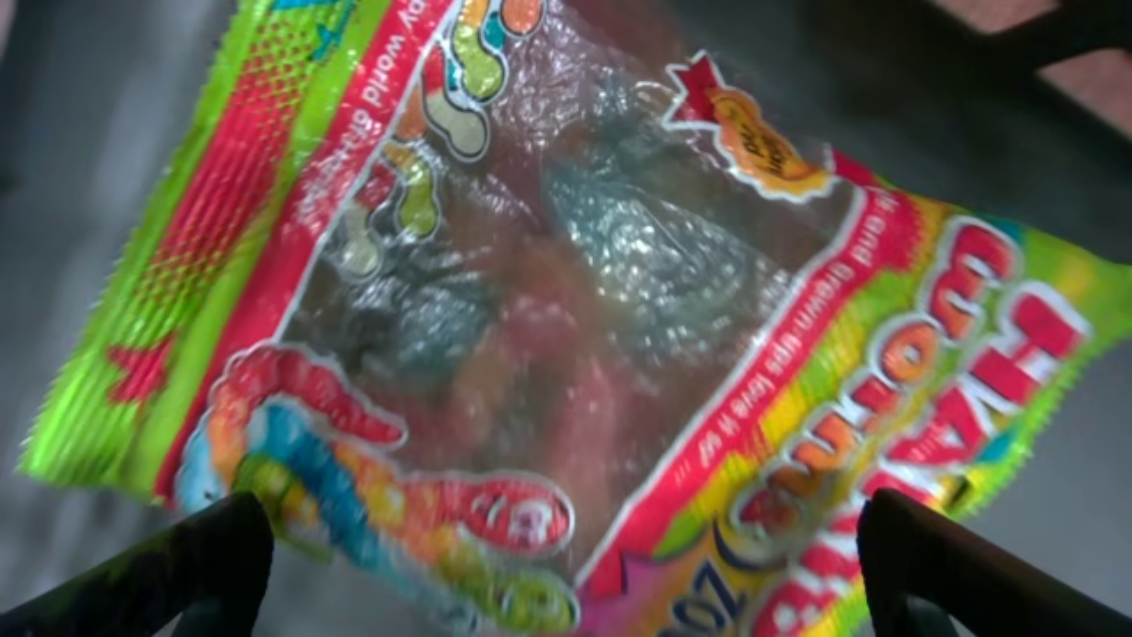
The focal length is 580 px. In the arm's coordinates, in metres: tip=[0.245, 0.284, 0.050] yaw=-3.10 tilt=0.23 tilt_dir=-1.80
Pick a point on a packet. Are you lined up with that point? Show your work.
Packet: at (524, 315)
Where the gripper would land: (561, 507)
Gap right in the image ≈ -0.006 m
Gap up in the image ≈ 0.033 m
Image right, in the arm's axes = (cos(yaw), sin(yaw)) = (cos(-3.10), sin(-3.10)) = (-0.999, -0.042)
Image up, in the arm's axes = (-sin(yaw), cos(yaw)) = (0.042, -0.999)
Move = gap right × image right + gap up × image up = -0.006 × (-0.999, -0.042) + 0.033 × (0.042, -0.999) = (0.007, -0.033) m
New position = tip + move = (0.245, 0.284) + (0.007, -0.033) = (0.252, 0.251) m
Length of the move = √(0.007² + (-0.033)²) = 0.034 m
Lined up (within 0.02 m)? 0.034 ≥ 0.02, so no
